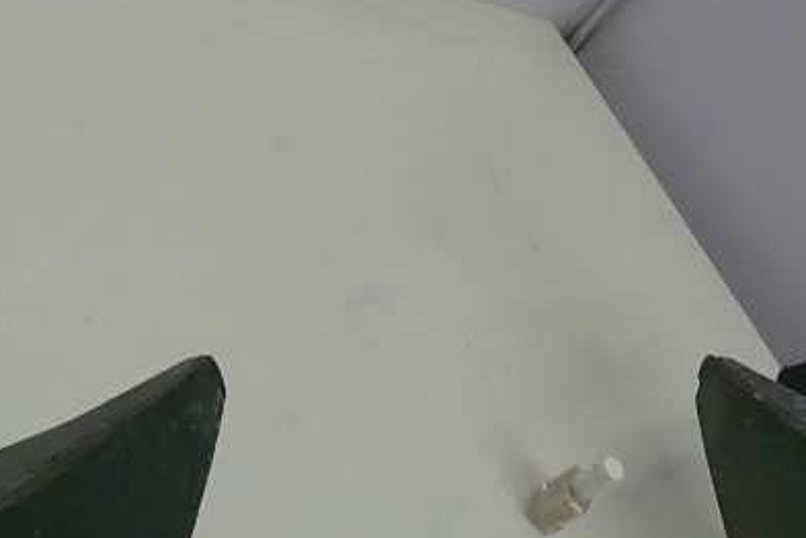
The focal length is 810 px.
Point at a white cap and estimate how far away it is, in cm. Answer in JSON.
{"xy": [606, 473], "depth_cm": 48.6}
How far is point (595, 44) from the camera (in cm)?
105.3
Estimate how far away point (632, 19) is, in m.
1.012
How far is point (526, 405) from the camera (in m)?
0.571
